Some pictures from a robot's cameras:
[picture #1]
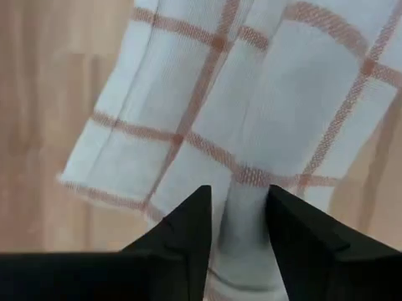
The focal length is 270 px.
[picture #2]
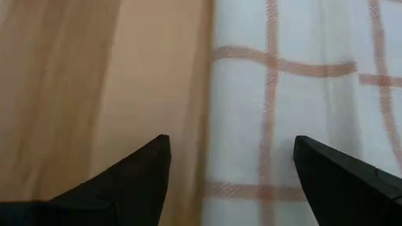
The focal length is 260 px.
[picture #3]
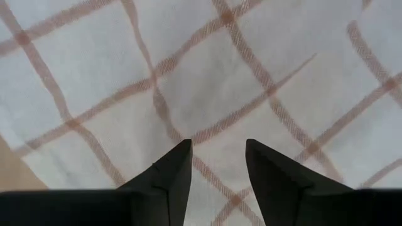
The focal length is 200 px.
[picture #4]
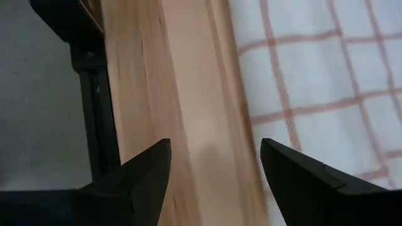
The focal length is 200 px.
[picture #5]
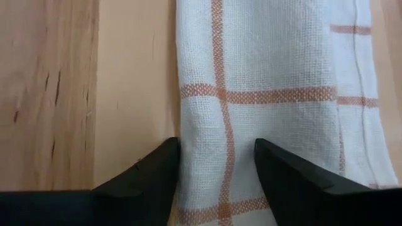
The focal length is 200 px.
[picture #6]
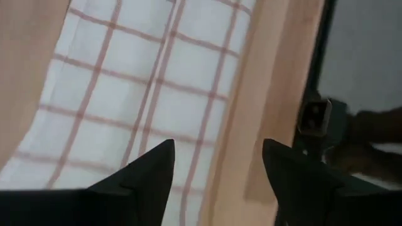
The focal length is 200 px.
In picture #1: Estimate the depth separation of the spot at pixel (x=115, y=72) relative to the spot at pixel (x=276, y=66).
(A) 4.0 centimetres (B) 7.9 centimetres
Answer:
(A) 4.0 centimetres
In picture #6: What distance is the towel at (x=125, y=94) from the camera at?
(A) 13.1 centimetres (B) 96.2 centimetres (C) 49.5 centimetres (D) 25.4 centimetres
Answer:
(D) 25.4 centimetres
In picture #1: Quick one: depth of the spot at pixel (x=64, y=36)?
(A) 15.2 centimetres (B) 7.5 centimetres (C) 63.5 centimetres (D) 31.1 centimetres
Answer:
(A) 15.2 centimetres
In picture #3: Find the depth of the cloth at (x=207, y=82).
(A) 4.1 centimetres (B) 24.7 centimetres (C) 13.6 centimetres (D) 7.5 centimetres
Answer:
(C) 13.6 centimetres
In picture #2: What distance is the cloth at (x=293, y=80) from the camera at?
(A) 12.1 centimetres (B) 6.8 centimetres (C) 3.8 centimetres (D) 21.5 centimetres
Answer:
(A) 12.1 centimetres
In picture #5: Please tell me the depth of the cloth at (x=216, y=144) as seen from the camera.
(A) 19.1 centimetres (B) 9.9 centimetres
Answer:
(B) 9.9 centimetres
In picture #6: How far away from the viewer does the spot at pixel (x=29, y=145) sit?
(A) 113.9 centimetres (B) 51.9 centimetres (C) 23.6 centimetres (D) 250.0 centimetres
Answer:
(C) 23.6 centimetres
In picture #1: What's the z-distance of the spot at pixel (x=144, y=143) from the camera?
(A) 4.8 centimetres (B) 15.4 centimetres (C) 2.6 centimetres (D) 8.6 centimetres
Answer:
(B) 15.4 centimetres
